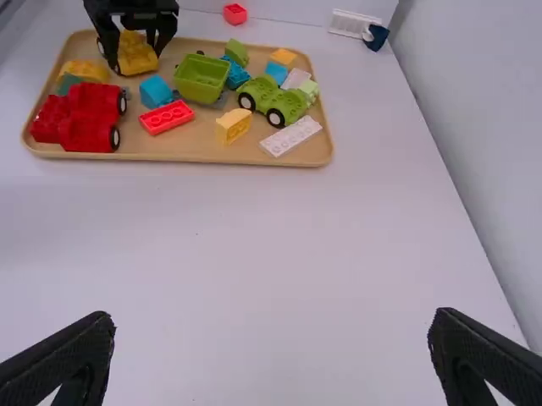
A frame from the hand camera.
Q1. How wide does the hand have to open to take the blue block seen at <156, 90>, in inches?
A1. 1.5 inches

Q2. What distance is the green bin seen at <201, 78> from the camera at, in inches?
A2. 18.5 inches

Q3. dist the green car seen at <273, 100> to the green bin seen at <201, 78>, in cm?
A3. 10.7 centimeters

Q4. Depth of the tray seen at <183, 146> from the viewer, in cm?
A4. 42.0 centimeters

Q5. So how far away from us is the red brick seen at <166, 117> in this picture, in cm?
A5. 43.5 centimeters

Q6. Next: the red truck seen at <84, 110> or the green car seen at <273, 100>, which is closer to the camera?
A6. the red truck

